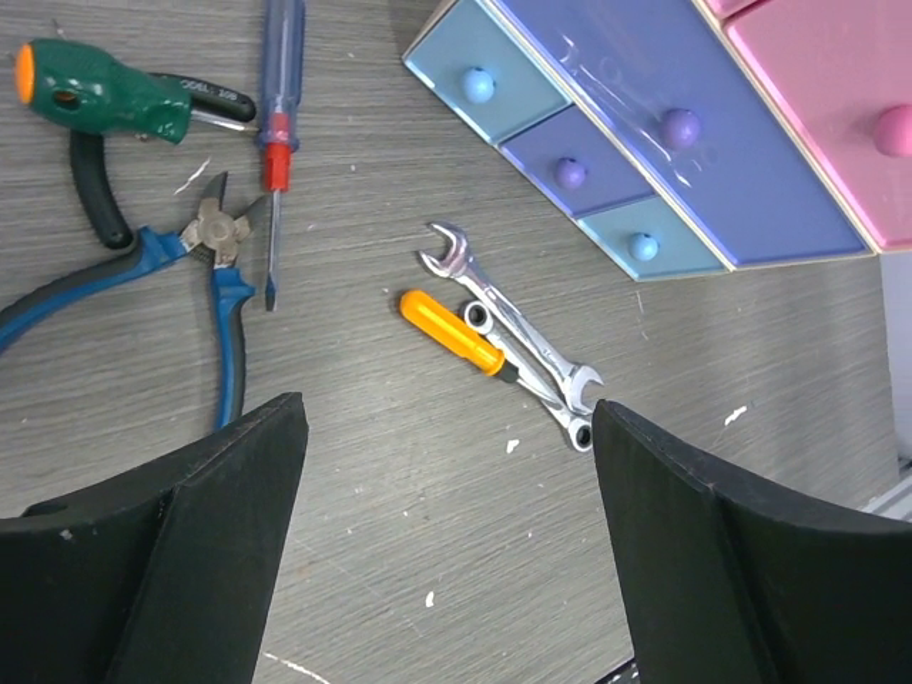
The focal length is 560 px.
Hey, the place where the blue-handled pliers @ (214,231) is: how would the orange-handled screwdriver @ (419,307) have to move to get there, in the camera's left/right, up/down and forward/back? Report lengths in m.
Answer:
Left: 0.093 metres; up: 0.032 metres; back: 0.055 metres
How should the blue-handled pliers @ (214,231) be displaced, using the camera's left/right, up/down and forward/back directions, so that it sits where the blue knob @ (476,79) is? Report lengths in m.
Answer:
Right: 0.125 metres; up: 0.090 metres; forward: 0.039 metres
What 3D move in camera directions (left/right, up/down, forward/back) takes the spanner @ (458,267) to the position of the blue-handled pliers @ (214,231)? Report lengths in m.
Answer:
Left: 0.115 metres; up: 0.006 metres; back: 0.079 metres
